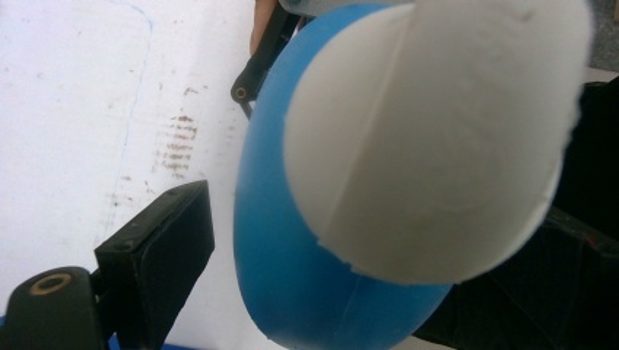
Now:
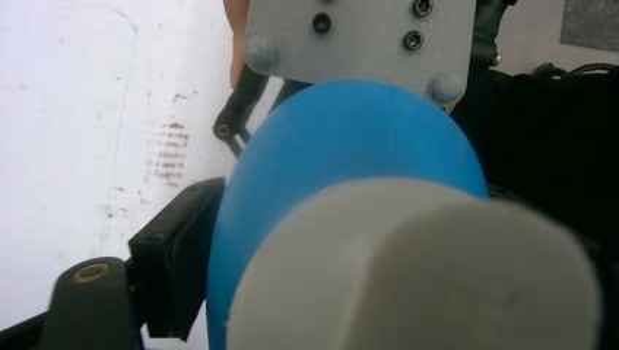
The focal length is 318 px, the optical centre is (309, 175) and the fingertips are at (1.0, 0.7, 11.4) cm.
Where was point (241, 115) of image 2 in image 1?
[258, 81]
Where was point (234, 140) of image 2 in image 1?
[248, 106]
